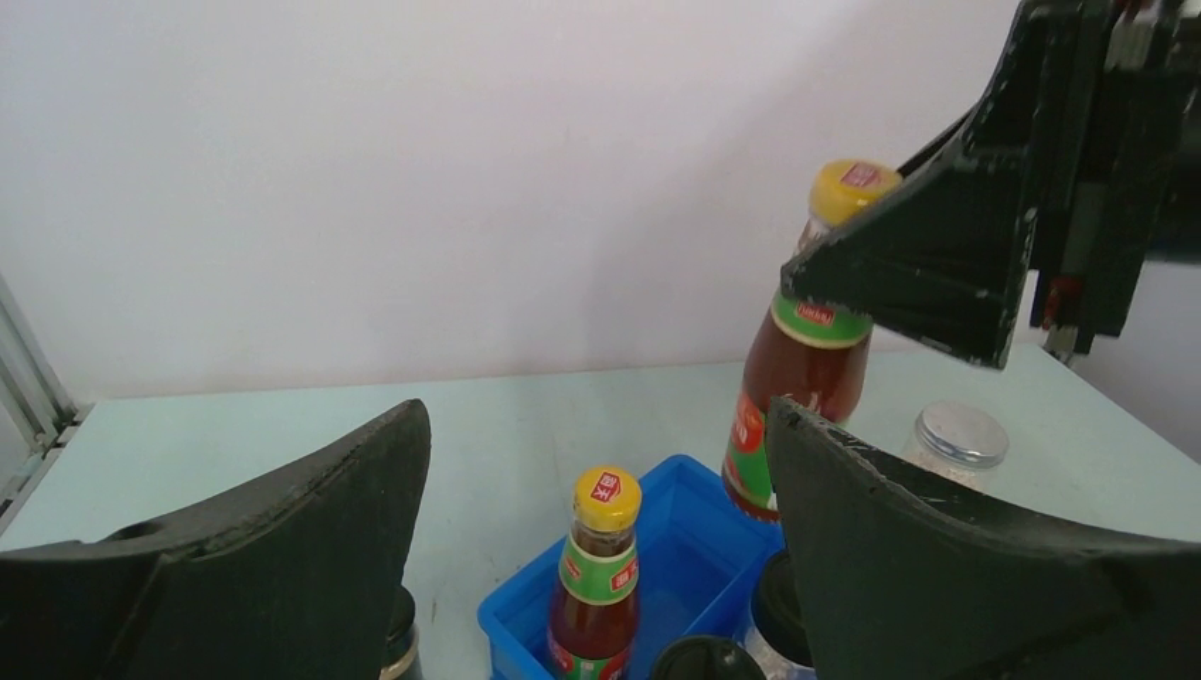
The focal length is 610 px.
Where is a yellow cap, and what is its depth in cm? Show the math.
Location: (606, 488)
Edges: (574, 499), (640, 499)
Span in the image = 640 - 574 = 66 px
Real span ~ 3.2 cm
Depth = focal length * real span / span in the image = 610 * 3.2 / 66 = 29.6 cm
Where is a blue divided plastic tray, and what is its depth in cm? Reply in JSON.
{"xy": [707, 548], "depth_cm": 47.5}
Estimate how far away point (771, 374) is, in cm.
26.1
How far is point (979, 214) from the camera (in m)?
0.171
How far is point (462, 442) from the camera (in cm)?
58.0
